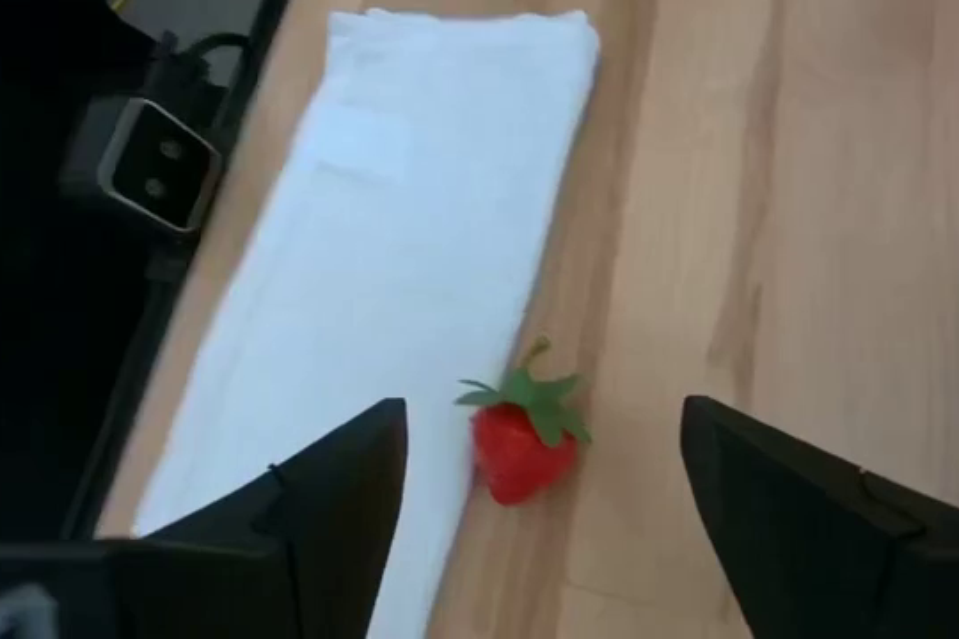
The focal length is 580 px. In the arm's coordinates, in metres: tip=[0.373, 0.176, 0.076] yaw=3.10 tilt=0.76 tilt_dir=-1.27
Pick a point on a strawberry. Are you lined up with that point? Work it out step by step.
Strawberry: at (523, 437)
Where the gripper would land if lowered straight down: (600, 465)
Offset right in the image ≈ -0.018 m
Offset up in the image ≈ 0.006 m
Image right, in the arm's axes = (cos(yaw), sin(yaw)) = (cos(3.10), sin(3.10)) = (-0.999, 0.042)
Image up, in the arm's axes = (-sin(yaw), cos(yaw)) = (-0.042, -0.999)
Move = offset right · image right + offset up · image up = -0.018 · (-0.999, 0.042) + 0.006 · (-0.042, -0.999) = (0.018, -0.007) m
Target = tip + move = (0.373, 0.176) + (0.018, -0.007) = (0.391, 0.169) m
Length of the move = √(0.018² + (-0.007)²) = 0.019 m
Lined up (within 0.02 m)? 0.019 < 0.02, so yes
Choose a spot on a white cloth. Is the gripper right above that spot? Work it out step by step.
White cloth: at (382, 231)
Where the gripper would land if lowered straight down: (600, 465)
Offset right in the image ≈ -0.077 m
Offset up in the image ≈ 0.090 m
Image right, in the arm's axes = (cos(yaw), sin(yaw)) = (cos(3.10), sin(3.10)) = (-0.999, 0.042)
Image up, in the arm's axes = (-sin(yaw), cos(yaw)) = (-0.042, -0.999)
Move = offset right · image right + offset up · image up = -0.077 · (-0.999, 0.042) + 0.090 · (-0.042, -0.999) = (0.073, -0.093) m
Target = tip + move = (0.373, 0.176) + (0.073, -0.093) = (0.446, 0.083) m
Length of the move = √(0.073² + (-0.093)²) = 0.118 m
Lined up (within 0.02 m)? 0.118 ≥ 0.02, so no
